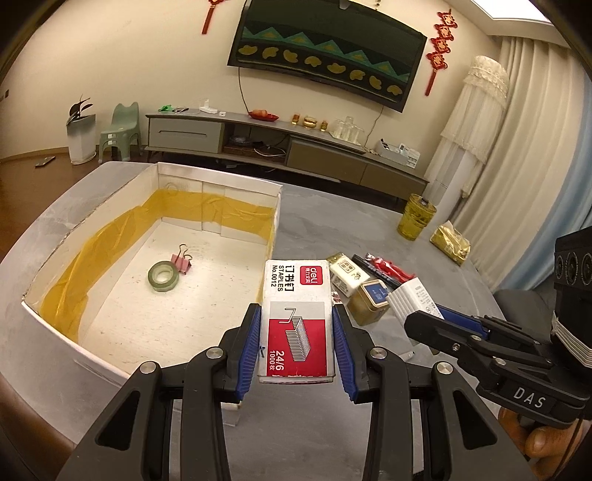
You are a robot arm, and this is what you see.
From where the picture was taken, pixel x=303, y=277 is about 0.128 m away.
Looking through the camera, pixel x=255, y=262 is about 0.373 m away.
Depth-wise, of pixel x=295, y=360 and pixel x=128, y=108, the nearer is pixel x=295, y=360.
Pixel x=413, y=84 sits 1.366 m from the camera.
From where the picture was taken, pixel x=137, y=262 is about 0.299 m away.
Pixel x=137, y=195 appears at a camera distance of 0.279 m.
